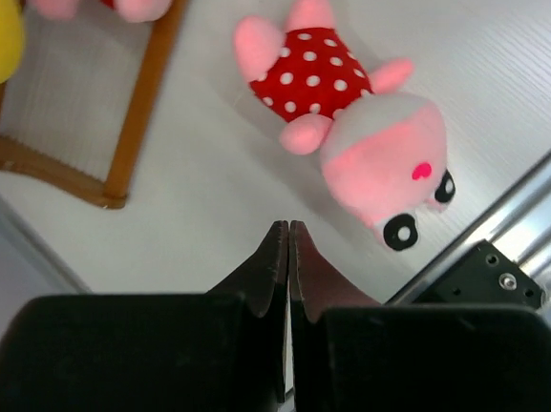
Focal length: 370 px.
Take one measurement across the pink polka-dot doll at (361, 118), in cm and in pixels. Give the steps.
True size: about 20.4 cm
Edge pixels: (262, 17), (447, 205)
Size in the image = sqrt((447 - 262)^2 + (205 - 17)^2) = 264 px
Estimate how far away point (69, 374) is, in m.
0.031
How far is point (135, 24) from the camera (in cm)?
35.9
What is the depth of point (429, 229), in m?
0.329
